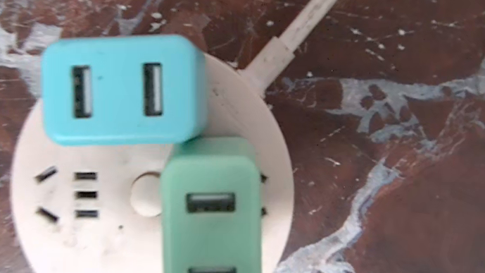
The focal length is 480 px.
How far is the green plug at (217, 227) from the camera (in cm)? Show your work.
Physical size ≈ 2.6 cm
Edges: (161, 227), (261, 227)
Size in pixels = 261 − 161 = 100 px
Depth = focal length × physical size ÷ size in pixels = 480 × 2.6 ÷ 100 = 12.5 cm
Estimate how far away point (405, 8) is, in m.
0.187
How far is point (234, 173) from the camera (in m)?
0.121
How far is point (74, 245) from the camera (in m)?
0.171
